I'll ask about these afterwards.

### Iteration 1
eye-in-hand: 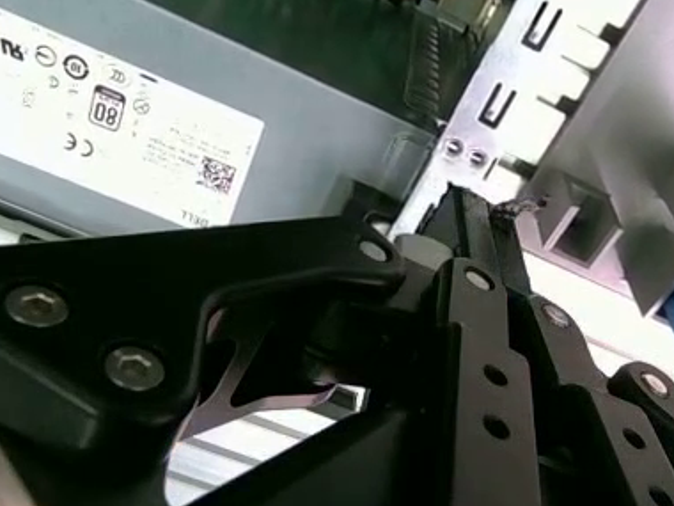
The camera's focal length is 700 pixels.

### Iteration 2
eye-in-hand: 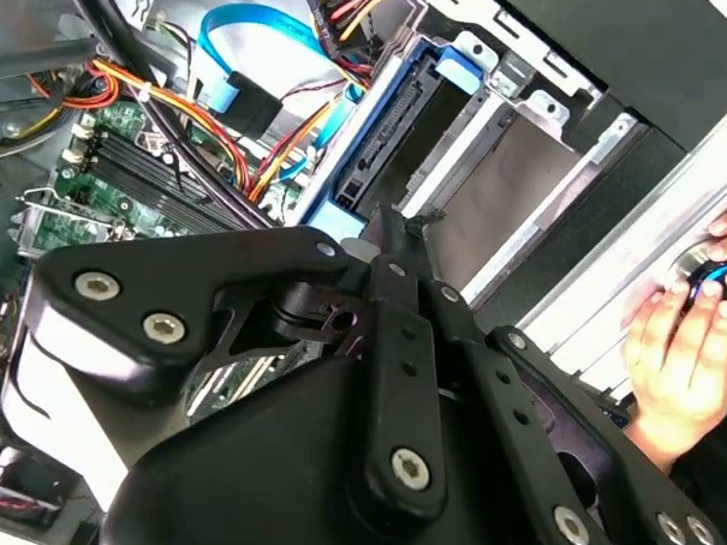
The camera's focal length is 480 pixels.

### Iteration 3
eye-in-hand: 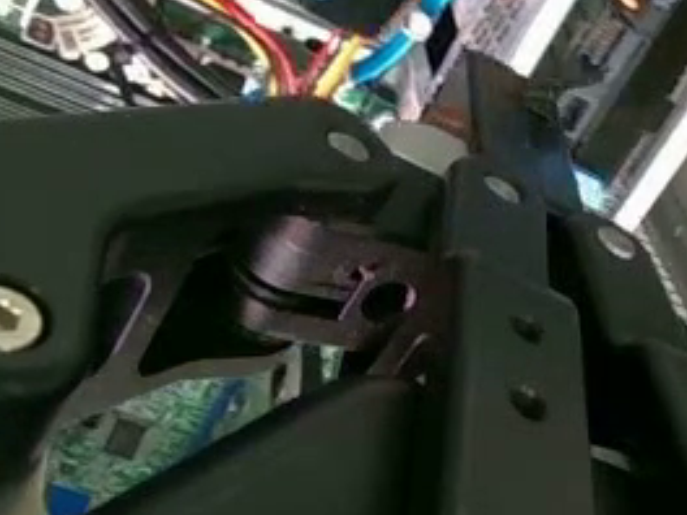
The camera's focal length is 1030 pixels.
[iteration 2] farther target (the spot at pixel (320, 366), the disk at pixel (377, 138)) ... the disk at pixel (377, 138)
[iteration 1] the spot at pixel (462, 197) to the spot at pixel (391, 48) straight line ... 10.5 centimeters
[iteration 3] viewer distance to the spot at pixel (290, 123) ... 11.2 centimeters
